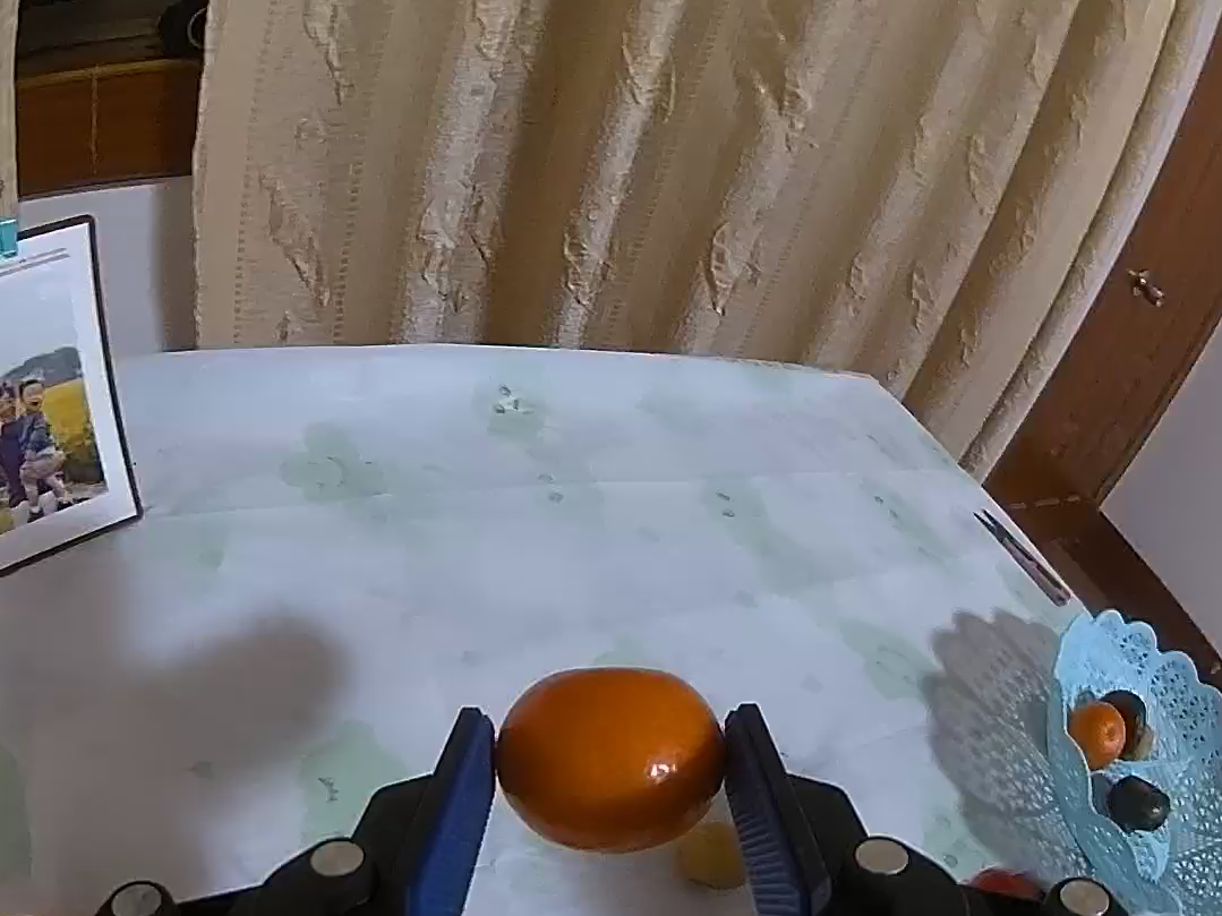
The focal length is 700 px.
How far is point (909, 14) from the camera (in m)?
0.551
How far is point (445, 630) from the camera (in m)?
0.287
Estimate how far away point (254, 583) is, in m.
0.273
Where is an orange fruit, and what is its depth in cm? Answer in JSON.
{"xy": [606, 758], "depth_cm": 10.6}
